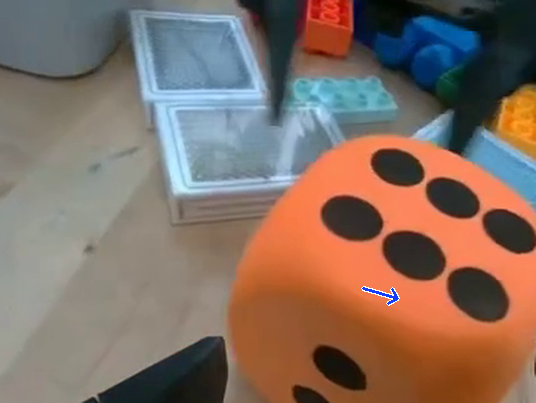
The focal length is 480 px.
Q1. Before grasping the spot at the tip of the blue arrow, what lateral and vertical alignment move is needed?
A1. Go 0.4 centimetres to the right and 1.2 centimetres up.

